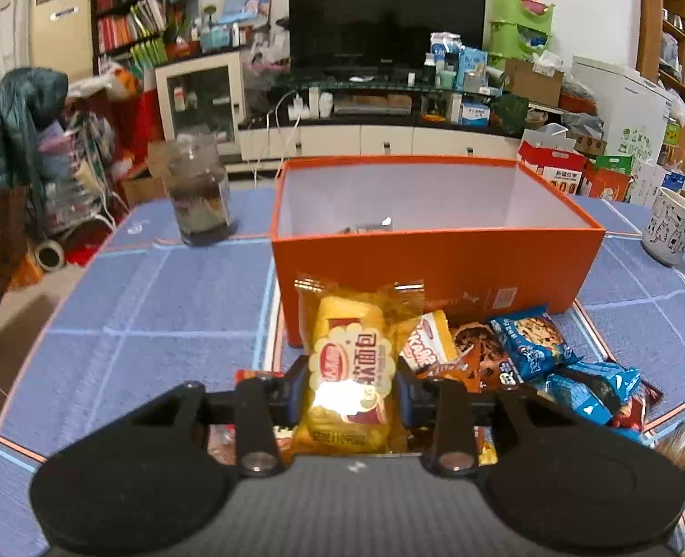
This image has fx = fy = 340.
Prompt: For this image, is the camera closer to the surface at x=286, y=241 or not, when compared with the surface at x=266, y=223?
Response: Yep.

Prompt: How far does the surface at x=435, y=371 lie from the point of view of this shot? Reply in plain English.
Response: Seen from the camera, the surface at x=435, y=371 lies at a depth of 202mm.

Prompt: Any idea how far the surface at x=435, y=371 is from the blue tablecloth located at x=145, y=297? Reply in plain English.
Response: The distance from the surface at x=435, y=371 to the blue tablecloth located at x=145, y=297 is 310mm.

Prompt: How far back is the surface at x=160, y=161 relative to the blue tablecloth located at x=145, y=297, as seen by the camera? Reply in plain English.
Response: The front-to-back separation from the blue tablecloth located at x=145, y=297 back to the surface at x=160, y=161 is 928mm.

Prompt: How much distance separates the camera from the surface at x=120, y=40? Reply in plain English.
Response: The distance from the camera to the surface at x=120, y=40 is 1320mm.

